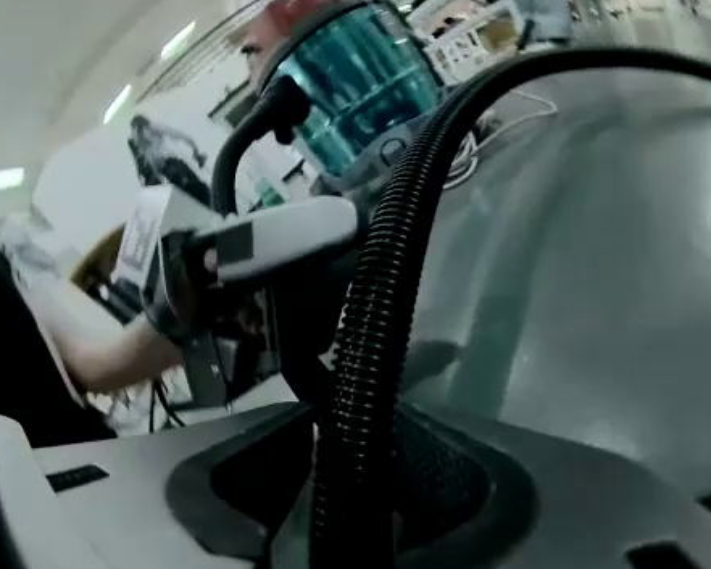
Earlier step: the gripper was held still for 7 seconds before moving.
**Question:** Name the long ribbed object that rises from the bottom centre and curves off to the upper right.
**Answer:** A black corrugated hose

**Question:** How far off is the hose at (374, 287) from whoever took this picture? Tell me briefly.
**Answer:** 9.8cm.

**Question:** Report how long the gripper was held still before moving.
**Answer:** 7 seconds

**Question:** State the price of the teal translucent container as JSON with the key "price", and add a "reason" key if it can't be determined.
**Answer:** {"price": null, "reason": "The photo doesn't show what the container costs."}

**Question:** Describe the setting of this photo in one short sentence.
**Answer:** It is a brightly lit indoor space with a smooth, shiny floor.

